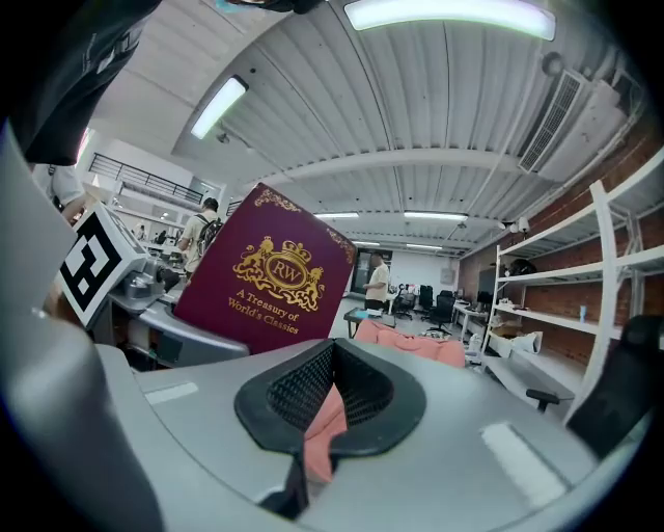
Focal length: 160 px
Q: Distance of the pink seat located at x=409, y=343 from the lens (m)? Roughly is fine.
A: About 0.79 meters
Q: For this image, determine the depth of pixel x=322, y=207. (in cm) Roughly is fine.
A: About 438 centimeters
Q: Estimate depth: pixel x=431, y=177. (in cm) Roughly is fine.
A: About 216 centimeters
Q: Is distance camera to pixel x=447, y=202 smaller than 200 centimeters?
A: Nope
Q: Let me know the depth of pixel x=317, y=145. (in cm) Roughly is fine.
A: About 202 centimeters
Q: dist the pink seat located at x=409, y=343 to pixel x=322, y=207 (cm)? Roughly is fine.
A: About 422 centimeters
